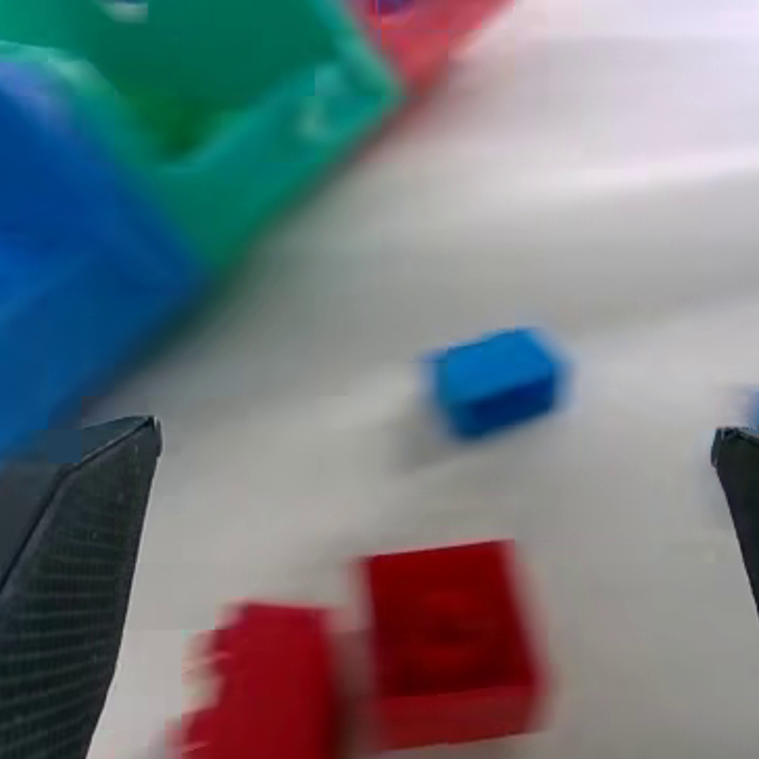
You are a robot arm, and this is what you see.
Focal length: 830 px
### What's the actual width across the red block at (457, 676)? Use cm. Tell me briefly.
Probably around 2.9 centimetres.

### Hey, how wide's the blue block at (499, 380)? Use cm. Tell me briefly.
I'd estimate 3.4 centimetres.

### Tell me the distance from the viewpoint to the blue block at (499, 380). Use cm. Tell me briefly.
Estimated at 21.8 centimetres.

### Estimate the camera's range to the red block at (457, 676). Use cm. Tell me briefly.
Roughly 15.3 centimetres from the viewpoint.

